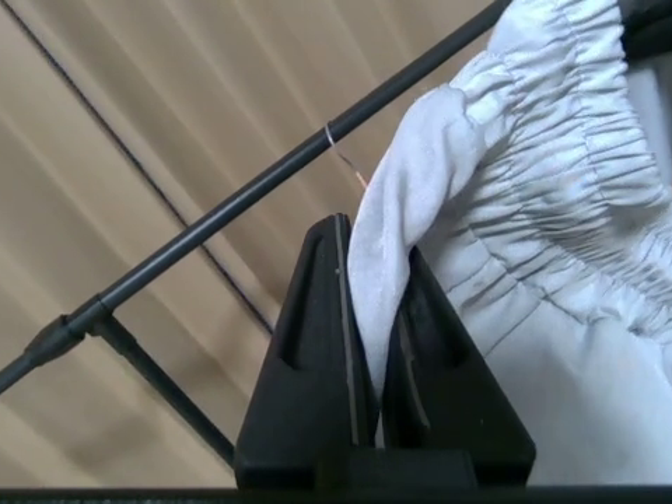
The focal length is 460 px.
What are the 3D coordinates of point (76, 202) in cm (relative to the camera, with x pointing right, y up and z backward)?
(-39.2, 7.5, -67.5)

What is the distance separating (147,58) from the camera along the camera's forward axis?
655 mm

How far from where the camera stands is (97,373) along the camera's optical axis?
751 mm

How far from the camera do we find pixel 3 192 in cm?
61.7

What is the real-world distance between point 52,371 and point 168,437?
23.5 cm

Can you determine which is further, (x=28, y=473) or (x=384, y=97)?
(x=28, y=473)

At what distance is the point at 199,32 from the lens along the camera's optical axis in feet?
2.159

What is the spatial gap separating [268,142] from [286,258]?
20.3 centimetres

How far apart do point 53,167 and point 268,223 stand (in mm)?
330

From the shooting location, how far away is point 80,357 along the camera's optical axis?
736mm

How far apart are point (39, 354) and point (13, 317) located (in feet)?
0.998

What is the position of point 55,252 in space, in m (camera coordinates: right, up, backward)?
(-0.414, -0.001, -0.657)

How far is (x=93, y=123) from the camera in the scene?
63.4 cm

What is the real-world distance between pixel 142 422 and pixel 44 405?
0.535ft

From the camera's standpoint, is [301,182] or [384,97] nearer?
[384,97]

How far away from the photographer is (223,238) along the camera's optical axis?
716mm

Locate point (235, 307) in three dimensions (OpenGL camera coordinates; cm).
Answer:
(-16.6, -9.1, -75.4)

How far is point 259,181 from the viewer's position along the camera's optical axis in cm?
47.2

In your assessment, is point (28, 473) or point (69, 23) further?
point (28, 473)

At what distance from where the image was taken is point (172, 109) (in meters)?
0.690

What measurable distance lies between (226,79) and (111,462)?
66.5cm
